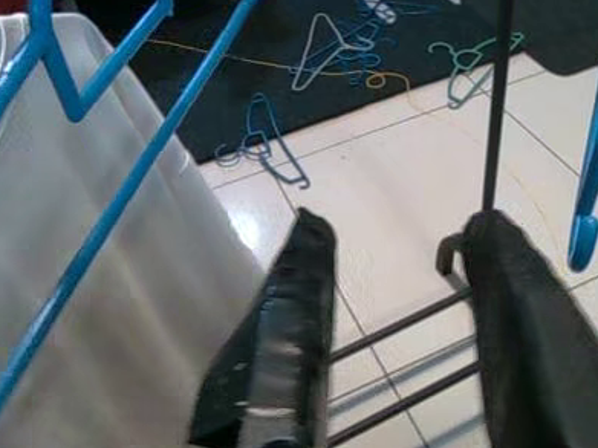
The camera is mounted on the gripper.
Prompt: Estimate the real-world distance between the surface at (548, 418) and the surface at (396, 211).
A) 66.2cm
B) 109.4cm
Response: B)

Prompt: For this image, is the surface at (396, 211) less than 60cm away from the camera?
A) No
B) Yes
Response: A)

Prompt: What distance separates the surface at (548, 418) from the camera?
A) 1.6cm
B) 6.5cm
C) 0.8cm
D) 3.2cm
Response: B)

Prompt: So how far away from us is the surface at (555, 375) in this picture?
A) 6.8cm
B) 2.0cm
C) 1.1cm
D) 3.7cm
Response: A)

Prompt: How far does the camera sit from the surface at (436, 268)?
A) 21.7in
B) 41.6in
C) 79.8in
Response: B)

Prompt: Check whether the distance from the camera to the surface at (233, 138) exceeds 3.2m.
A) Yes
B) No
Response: B)

